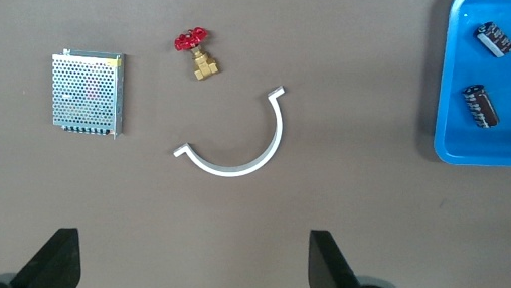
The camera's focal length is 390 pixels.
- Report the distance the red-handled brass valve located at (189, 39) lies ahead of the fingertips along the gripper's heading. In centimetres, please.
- 41.4 cm
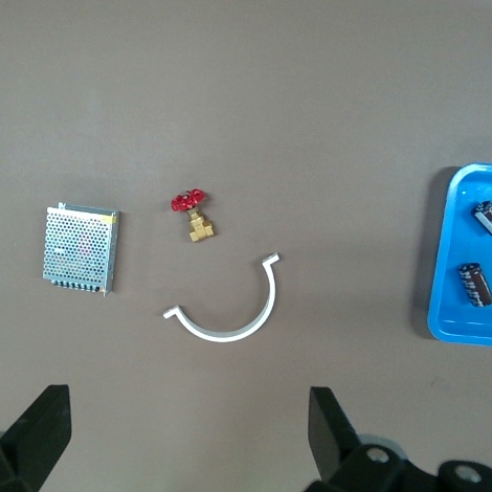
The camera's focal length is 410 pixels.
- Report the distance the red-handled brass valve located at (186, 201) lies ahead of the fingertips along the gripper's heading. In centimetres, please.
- 43.2 cm
